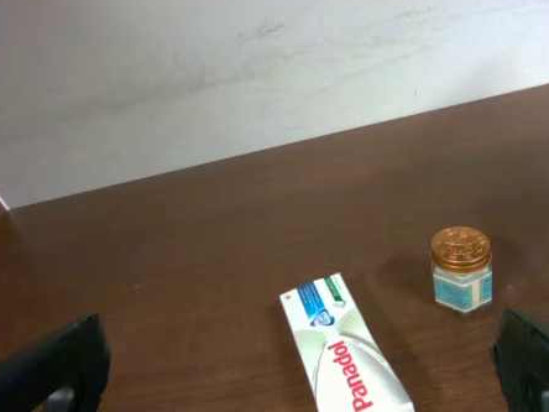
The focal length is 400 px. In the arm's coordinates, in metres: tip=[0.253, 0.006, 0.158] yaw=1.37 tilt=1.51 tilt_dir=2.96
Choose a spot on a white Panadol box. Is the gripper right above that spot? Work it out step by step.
White Panadol box: at (355, 382)
Spot straight below the gripper: below the image
Gap right in the image ≈ -0.003 m
Gap up in the image ≈ 0.081 m
Image right, in the arm's axes = (cos(yaw), sin(yaw)) = (cos(1.37), sin(1.37)) = (0.199, 0.980)
Image up, in the arm's axes = (-sin(yaw), cos(yaw)) = (-0.980, 0.199)
Move = gap right * image right + gap up * image up = -0.003 * (0.199, 0.980) + 0.081 * (-0.980, 0.199) = (-0.080, 0.013) m
Goal = tip + move = (0.253, 0.006) + (-0.080, 0.013) = (0.173, 0.019) m
Distance to move = sqrt((-0.080)^2 + 0.013^2) = 0.081 m
Lined up (within 0.02 m)? 0.081 >= 0.02, so no
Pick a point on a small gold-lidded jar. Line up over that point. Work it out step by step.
Small gold-lidded jar: at (459, 244)
Spot straight below the gripper: below the image
Gap right in the image ≈ 0.081 m
Gap up in the image ≈ 0.156 m
Image right, in the arm's axes = (cos(yaw), sin(yaw)) = (cos(1.37), sin(1.37)) = (0.199, 0.980)
Image up, in the arm's axes = (-sin(yaw), cos(yaw)) = (-0.980, 0.199)
Move = gap right * image right + gap up * image up = 0.081 * (0.199, 0.980) + 0.156 * (-0.980, 0.199) = (-0.137, 0.110) m
Goal = tip + move = (0.253, 0.006) + (-0.137, 0.110) = (0.116, 0.116) m
Distance to move = sqrt((-0.137)^2 + 0.110^2) = 0.176 m
Already lined up (within 0.02 m)? 0.176 >= 0.02, so no
